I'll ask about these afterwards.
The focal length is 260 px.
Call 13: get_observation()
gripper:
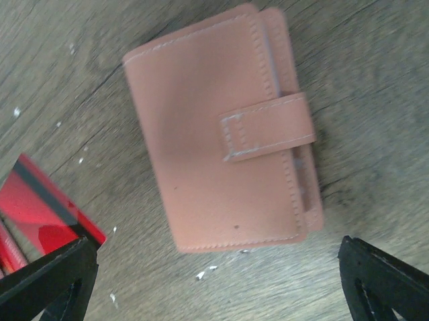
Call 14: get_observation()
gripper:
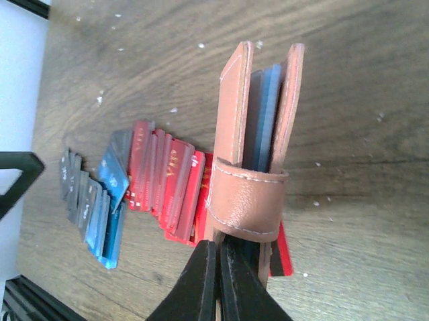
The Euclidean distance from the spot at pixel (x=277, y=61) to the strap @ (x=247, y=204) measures 170 mm.
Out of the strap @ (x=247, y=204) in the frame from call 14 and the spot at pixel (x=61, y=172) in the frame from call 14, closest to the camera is the strap @ (x=247, y=204) in the frame from call 14.
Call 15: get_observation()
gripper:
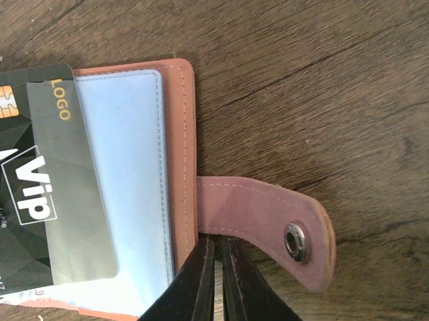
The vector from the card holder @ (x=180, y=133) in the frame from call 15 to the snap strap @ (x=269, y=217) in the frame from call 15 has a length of 40 mm.
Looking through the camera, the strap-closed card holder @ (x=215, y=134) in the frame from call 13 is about 119 mm away.
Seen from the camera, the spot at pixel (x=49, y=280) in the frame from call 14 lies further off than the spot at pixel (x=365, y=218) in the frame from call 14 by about 303 mm.
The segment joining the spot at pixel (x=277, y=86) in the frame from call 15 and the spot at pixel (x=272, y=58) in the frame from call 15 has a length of 9 mm.
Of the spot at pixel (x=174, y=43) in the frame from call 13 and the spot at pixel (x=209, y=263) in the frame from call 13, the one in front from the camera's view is the spot at pixel (x=174, y=43) in the frame from call 13.
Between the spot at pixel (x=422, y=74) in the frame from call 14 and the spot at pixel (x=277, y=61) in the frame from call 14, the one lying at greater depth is the spot at pixel (x=277, y=61) in the frame from call 14.
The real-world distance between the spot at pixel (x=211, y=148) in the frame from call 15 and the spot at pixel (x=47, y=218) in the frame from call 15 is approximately 69 mm.
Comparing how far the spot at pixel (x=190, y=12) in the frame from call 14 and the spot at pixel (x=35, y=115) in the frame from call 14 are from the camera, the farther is the spot at pixel (x=35, y=115) in the frame from call 14.
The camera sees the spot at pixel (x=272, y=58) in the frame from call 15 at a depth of 85 mm.
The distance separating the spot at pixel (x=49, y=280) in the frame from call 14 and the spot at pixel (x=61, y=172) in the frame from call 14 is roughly 194 mm.
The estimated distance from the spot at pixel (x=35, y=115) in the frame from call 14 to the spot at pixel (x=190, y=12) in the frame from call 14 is 556 mm.
